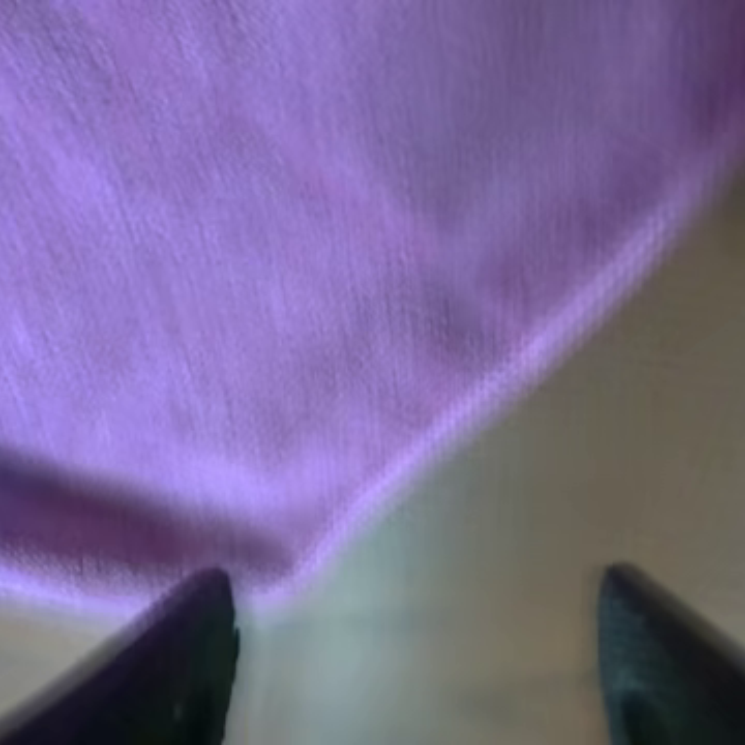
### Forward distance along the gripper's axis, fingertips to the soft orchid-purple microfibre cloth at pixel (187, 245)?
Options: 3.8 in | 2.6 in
2.6 in

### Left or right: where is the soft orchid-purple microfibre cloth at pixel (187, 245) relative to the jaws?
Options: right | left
left

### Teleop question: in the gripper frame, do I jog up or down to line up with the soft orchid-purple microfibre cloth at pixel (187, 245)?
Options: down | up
up

